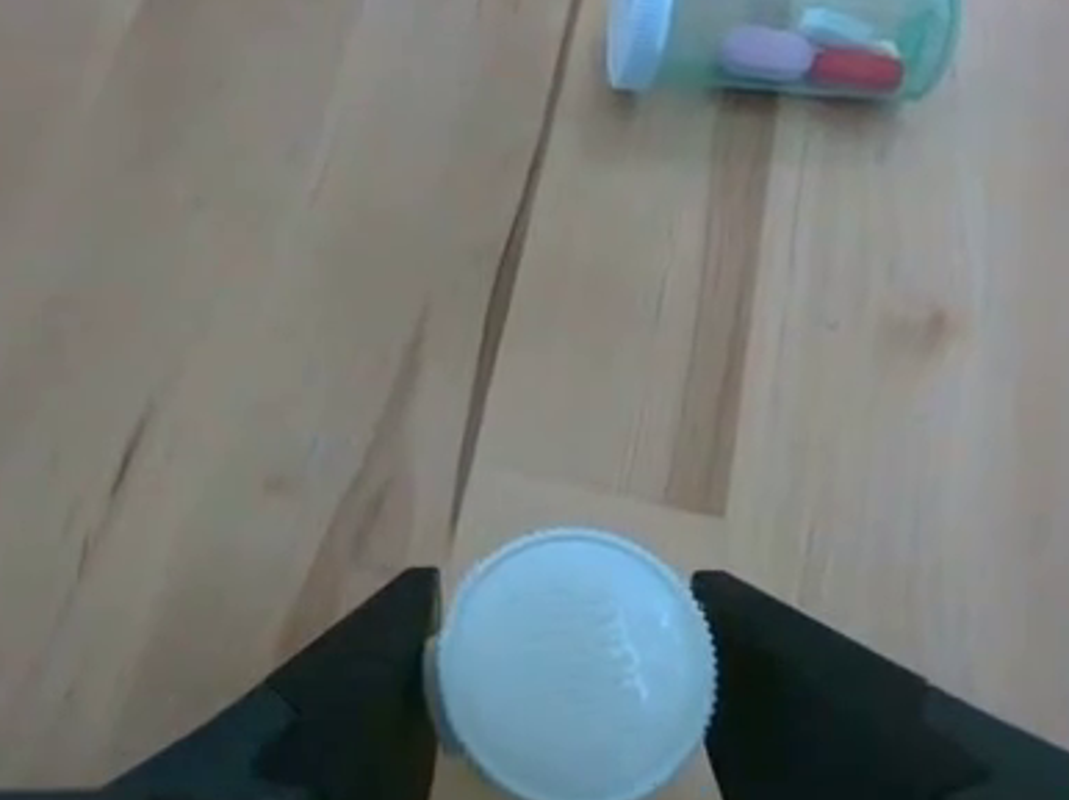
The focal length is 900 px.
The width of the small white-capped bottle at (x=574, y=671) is 2.5 cm.
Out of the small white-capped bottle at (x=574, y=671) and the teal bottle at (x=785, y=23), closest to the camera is the small white-capped bottle.
